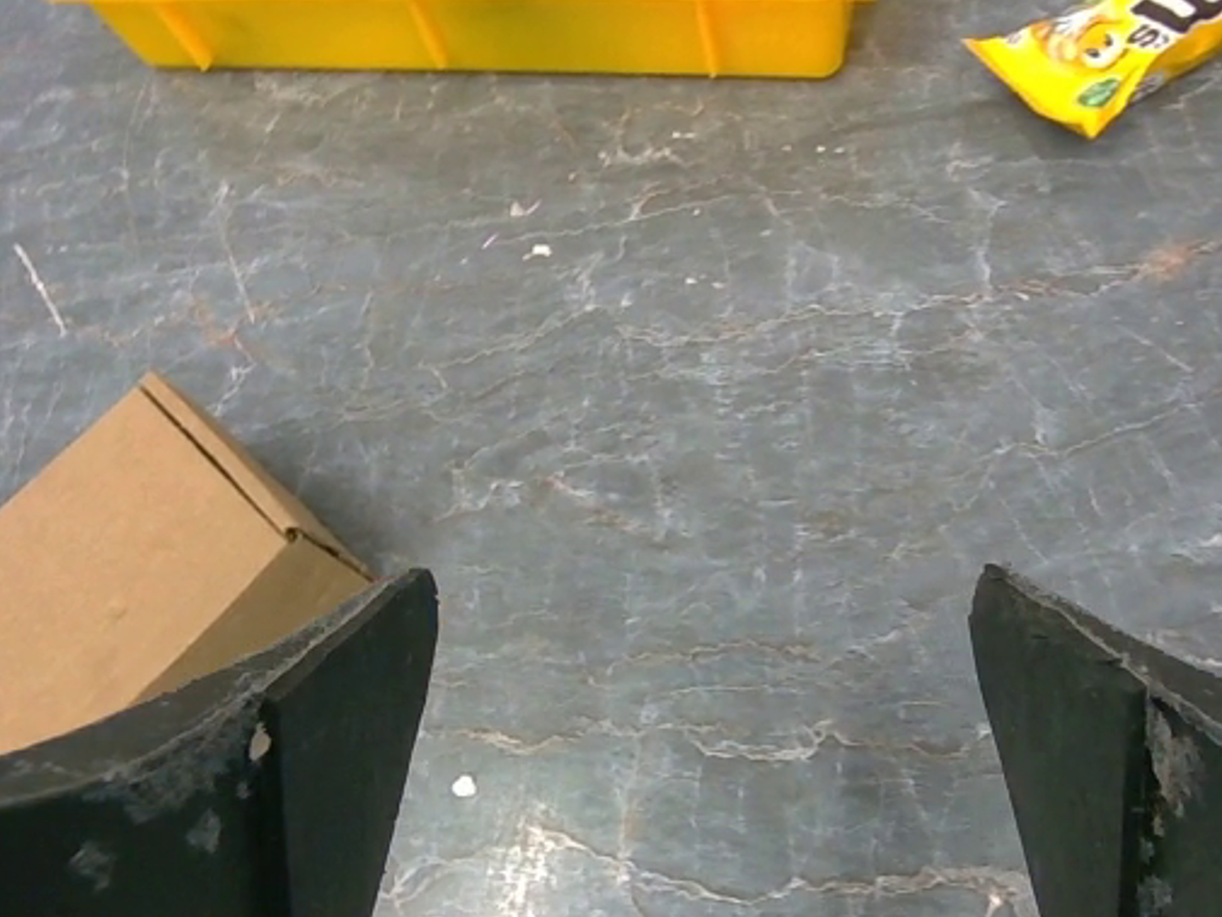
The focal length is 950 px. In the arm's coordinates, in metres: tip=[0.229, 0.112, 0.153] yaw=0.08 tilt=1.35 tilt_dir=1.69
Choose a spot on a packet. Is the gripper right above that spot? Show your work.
Packet: at (1114, 49)
Where the gripper would land: (790, 758)
Gap right in the picture ≈ 0.134 m
Gap up in the picture ≈ 0.239 m
Picture right, in the arm's axes = (cos(yaw), sin(yaw)) = (cos(0.08), sin(0.08)) = (0.997, 0.080)
Picture up, in the arm's axes = (-sin(yaw), cos(yaw)) = (-0.080, 0.997)
Move = gap right × picture right + gap up × picture up = 0.134 × (0.997, 0.080) + 0.239 × (-0.080, 0.997) = (0.114, 0.249) m
New position = tip + move = (0.229, 0.112) + (0.114, 0.249) = (0.343, 0.361) m
Length of the move = √(0.114² + 0.249²) = 0.274 m
Lined up (within 0.02 m)? 0.274 ≥ 0.02, so no
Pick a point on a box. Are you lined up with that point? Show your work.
Box: at (151, 562)
Where the gripper would land: (790, 758)
Gap right in the picture ≈ -0.182 m
Gap up in the picture ≈ 0.055 m
Picture right, in the arm's axes = (cos(yaw), sin(yaw)) = (cos(0.08), sin(0.08)) = (0.997, 0.080)
Picture up, in the arm's axes = (-sin(yaw), cos(yaw)) = (-0.080, 0.997)
Move = gap right × picture right + gap up × picture up = -0.182 × (0.997, 0.080) + 0.055 × (-0.080, 0.997) = (-0.186, 0.040) m
New position = tip + move = (0.229, 0.112) + (-0.186, 0.040) = (0.043, 0.152) m
Length of the move = √((-0.186)² + 0.040²) = 0.190 m
Lined up (within 0.02 m)? 0.190 ≥ 0.02, so no
